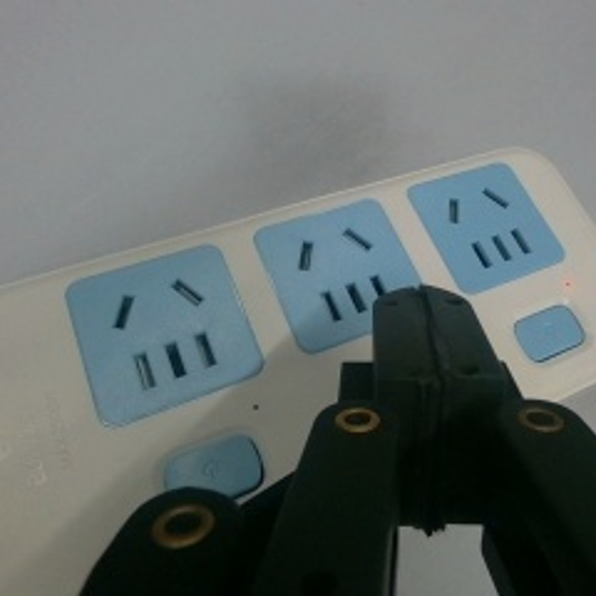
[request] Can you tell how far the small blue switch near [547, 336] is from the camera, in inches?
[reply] about 5.2 in
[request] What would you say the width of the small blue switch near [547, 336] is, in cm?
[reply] about 1.1 cm
